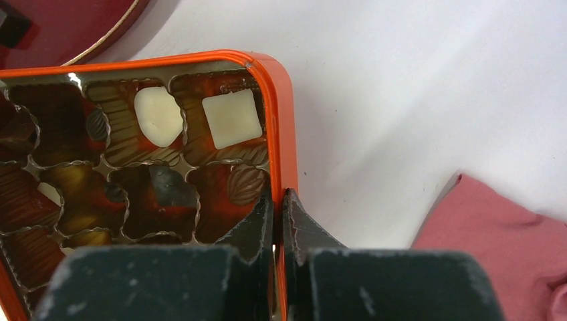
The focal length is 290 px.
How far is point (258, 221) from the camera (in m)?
0.097
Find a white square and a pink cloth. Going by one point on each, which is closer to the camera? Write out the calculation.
White square: at (231, 114), depth ≈ 15.5 cm
Pink cloth: at (477, 224), depth ≈ 24.4 cm
Comparison: 15.5 < 24.4
Closer to the camera: white square
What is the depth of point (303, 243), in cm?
7.8
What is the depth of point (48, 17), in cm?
21.9
